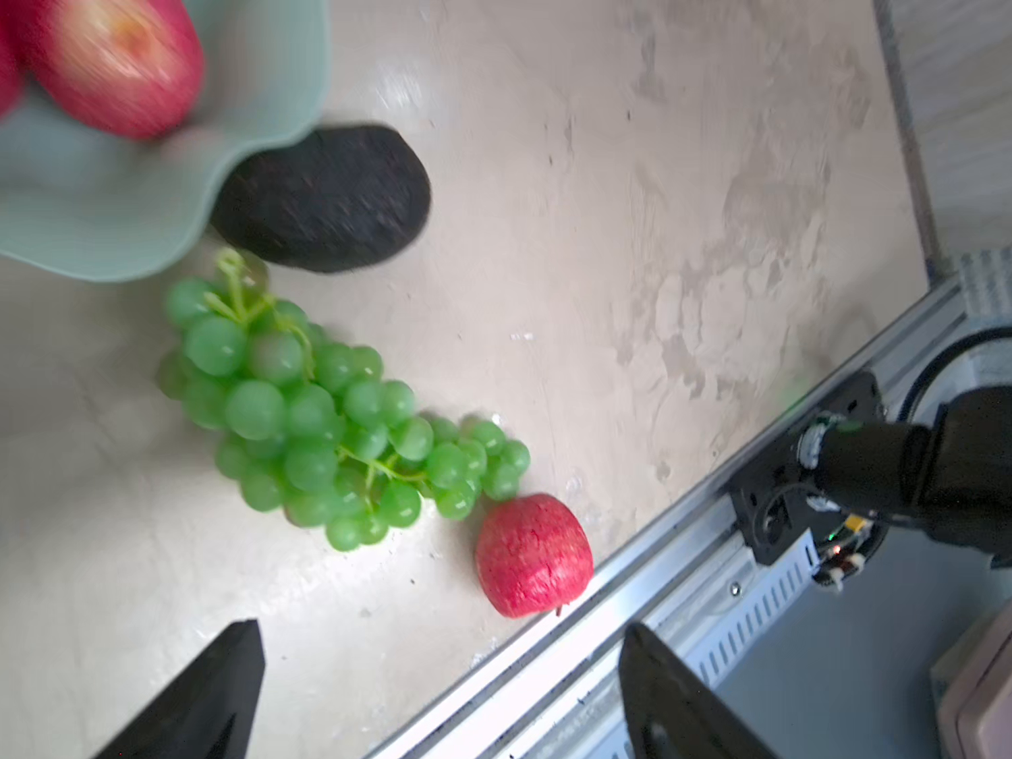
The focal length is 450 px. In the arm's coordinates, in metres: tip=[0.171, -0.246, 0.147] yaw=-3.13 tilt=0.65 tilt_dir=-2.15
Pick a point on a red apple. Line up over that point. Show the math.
Red apple: at (531, 549)
Going straight down, the gripper lands at: (336, 538)
Error right in the image ≈ 0.084 m
Error up in the image ≈ -0.009 m
Image right, in the arm's axes = (cos(yaw), sin(yaw)) = (cos(-3.13), sin(-3.13)) = (-1.000, -0.012)
Image up, in the arm's axes = (-sin(yaw), cos(yaw)) = (0.012, -1.000)
Move = error right · image right + error up · image up = 0.084 · (-1.000, -0.012) + (-0.009) · (0.012, -1.000) = (-0.084, 0.008) m
Goal = tip + move = (0.171, -0.246) + (-0.084, 0.008) = (0.087, -0.238) m
Length of the move = √((-0.084)² + 0.008²) = 0.084 m
Lined up before moving (within 0.02 m)? 0.084 ≥ 0.02, so no
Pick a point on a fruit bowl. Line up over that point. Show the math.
Fruit bowl: at (59, 195)
Going straight down, the gripper lands at: (336, 538)
Error right in the image ≈ -0.100 m
Error up in the image ≈ 0.123 m
Image right, in the arm's axes = (cos(yaw), sin(yaw)) = (cos(-3.13), sin(-3.13)) = (-1.000, -0.012)
Image up, in the arm's axes = (-sin(yaw), cos(yaw)) = (0.012, -1.000)
Move = error right · image right + error up · image up = -0.100 · (-1.000, -0.012) + 0.123 · (0.012, -1.000) = (0.101, -0.122) m
Goal = tip + move = (0.171, -0.246) + (0.101, -0.122) = (0.272, -0.368) m
Length of the move = √(0.101² + (-0.122)²) = 0.158 m
Lined up before moving (within 0.02 m)? 0.158 ≥ 0.02, so no
